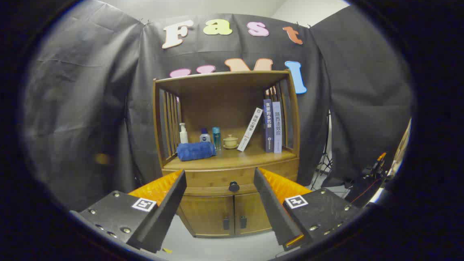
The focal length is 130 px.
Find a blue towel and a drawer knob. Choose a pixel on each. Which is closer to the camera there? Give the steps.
Blue towel: pixel (193, 151), depth: about 54.9 cm
Drawer knob: pixel (232, 187), depth: about 41.8 cm
Comparison: 41.8 < 54.9
Closer to the camera: drawer knob
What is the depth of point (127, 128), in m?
0.717
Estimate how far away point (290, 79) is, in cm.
47.3
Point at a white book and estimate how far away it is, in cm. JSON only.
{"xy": [258, 112], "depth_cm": 62.3}
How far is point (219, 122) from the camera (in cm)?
80.9
